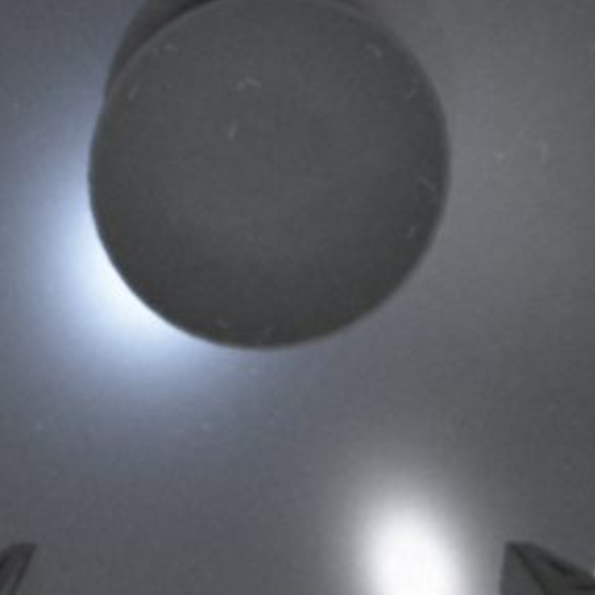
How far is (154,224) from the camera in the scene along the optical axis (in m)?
0.36

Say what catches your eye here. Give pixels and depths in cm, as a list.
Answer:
- bowl (268, 171): 36.7 cm

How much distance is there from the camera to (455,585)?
0.53m

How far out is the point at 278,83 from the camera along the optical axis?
34.9 cm

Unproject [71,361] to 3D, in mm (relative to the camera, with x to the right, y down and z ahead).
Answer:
(-137, 38, 410)

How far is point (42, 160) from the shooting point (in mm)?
357

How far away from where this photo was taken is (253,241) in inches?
15.07

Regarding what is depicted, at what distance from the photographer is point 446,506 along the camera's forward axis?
487mm

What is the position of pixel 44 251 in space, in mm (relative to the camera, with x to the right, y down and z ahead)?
(-140, -26, 378)

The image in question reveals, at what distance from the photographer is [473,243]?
15.74 inches

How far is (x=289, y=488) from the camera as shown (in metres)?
0.47
